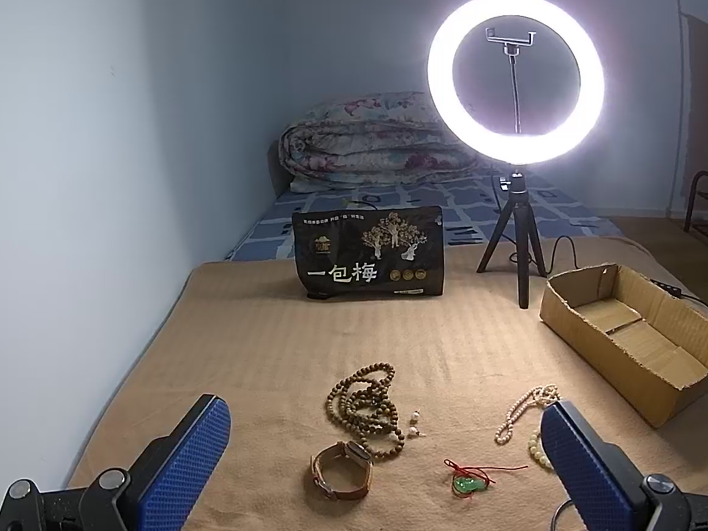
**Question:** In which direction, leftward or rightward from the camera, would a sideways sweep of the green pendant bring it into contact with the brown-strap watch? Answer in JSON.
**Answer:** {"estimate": "leftward"}

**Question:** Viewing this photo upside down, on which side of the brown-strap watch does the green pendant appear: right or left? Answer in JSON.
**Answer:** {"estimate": "left"}

